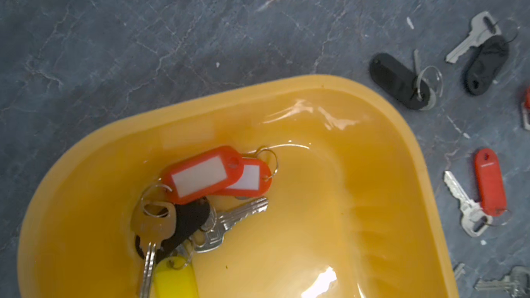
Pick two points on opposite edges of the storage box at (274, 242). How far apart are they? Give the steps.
Real size ≈ 17.0 cm
Opposite edges: (19, 242), (445, 242)
Size in the image = 445 − 19 = 426 px
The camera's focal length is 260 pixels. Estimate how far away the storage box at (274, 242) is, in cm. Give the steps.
Distance from the camera = focal length × real size ÷ size in the image = 260 × 17.0 ÷ 426 = 10.4 cm
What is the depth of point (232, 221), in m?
0.162
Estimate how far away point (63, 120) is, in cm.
15.1
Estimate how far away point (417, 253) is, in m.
0.130
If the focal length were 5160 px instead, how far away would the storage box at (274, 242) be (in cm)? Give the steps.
Distance from the camera = focal length × real size ÷ size in the image = 5160 × 17.0 ÷ 426 = 205.9 cm
